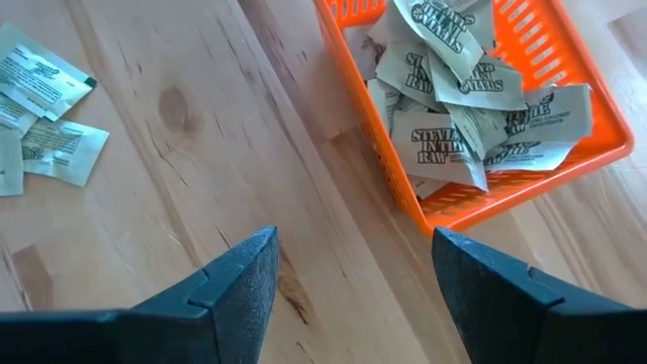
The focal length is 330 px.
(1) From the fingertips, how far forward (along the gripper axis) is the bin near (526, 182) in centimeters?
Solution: 4.8 centimeters.
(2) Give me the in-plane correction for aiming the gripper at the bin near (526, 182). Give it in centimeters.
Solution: 8.2 centimeters to the right, 0.2 centimeters up.
